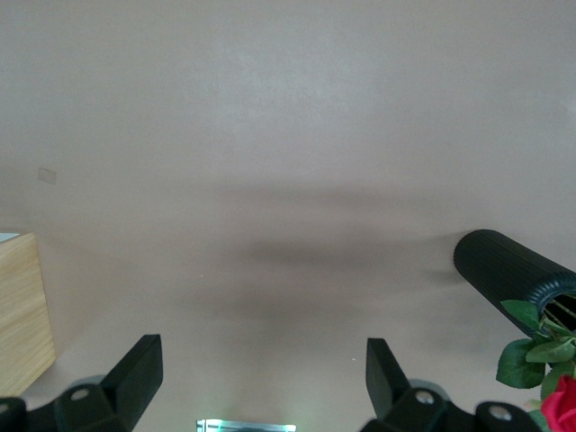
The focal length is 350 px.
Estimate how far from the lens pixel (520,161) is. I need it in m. 0.548 m
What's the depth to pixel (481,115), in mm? 531 mm
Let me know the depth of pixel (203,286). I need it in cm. 61.1 cm
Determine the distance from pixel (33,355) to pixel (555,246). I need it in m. 0.915 m
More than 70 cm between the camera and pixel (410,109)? no
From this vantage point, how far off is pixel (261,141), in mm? 547 mm
